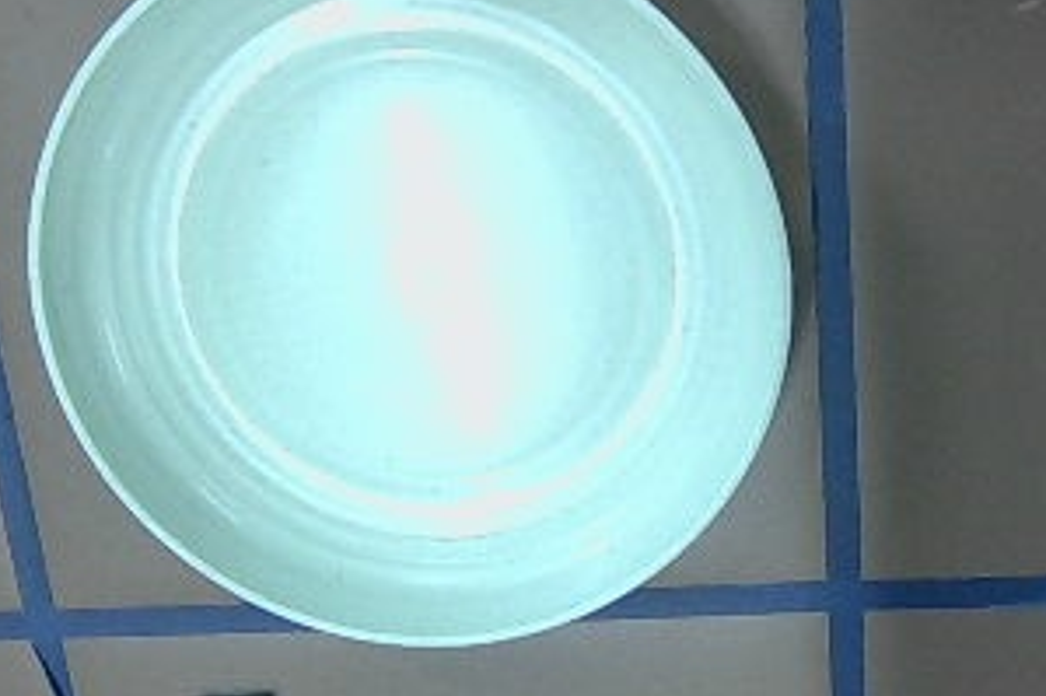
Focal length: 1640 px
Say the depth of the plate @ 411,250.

~17.0 in

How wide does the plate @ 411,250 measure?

~7.7 in

